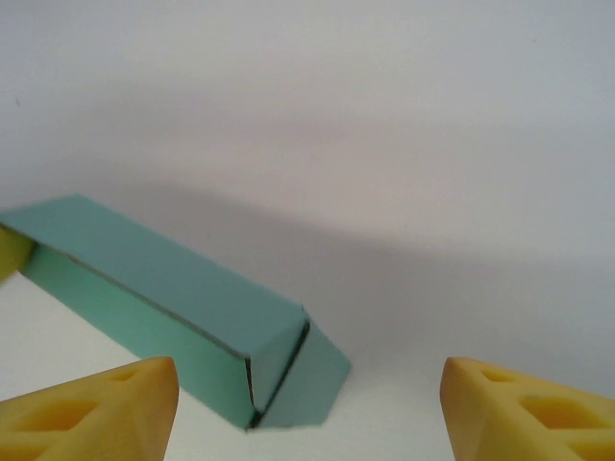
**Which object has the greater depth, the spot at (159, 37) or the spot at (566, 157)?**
spot at (159, 37)

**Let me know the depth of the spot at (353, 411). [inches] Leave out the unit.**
8.3

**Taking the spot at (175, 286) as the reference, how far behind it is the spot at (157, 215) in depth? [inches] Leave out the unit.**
6.6

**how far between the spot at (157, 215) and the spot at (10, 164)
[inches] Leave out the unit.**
7.9

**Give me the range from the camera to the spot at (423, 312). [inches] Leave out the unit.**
9.0

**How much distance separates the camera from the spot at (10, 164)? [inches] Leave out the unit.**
14.9

